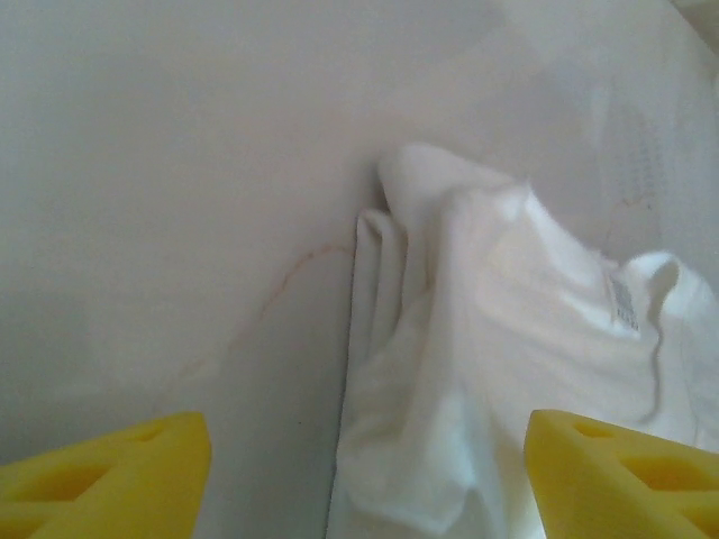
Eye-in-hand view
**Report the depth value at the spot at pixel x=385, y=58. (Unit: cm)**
approx. 17.4 centimetres

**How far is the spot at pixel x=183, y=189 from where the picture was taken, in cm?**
approx. 12.0 centimetres

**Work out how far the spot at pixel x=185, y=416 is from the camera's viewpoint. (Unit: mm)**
approx. 87 millimetres

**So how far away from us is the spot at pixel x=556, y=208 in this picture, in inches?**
approx. 9.5 inches

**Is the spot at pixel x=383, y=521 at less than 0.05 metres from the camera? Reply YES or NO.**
NO

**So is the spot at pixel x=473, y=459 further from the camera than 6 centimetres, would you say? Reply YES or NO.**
YES

